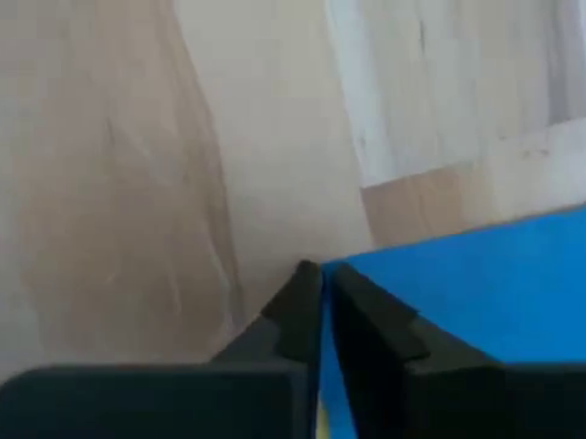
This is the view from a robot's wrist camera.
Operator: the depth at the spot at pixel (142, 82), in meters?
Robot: 0.095 meters
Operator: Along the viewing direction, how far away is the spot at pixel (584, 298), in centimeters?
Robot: 13.0 centimeters
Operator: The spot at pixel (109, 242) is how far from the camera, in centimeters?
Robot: 9.5 centimeters
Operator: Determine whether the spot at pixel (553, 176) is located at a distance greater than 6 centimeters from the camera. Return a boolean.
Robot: true
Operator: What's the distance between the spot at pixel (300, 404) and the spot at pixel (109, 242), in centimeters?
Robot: 7.7 centimeters
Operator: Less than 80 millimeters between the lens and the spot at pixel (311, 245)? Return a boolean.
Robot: false
